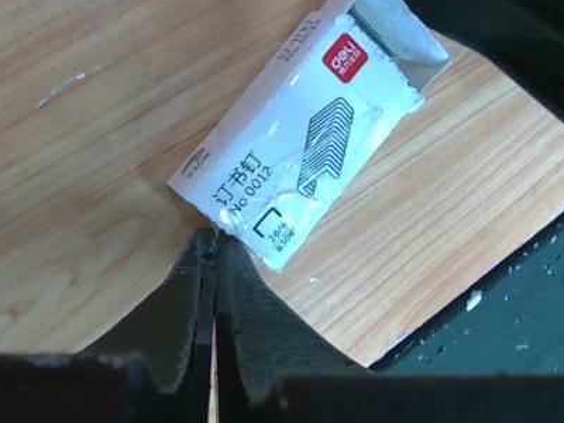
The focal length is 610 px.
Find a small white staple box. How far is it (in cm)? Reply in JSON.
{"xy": [272, 165], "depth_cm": 13.4}
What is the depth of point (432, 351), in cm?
19.1
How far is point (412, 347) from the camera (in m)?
0.188
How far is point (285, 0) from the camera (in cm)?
14.7
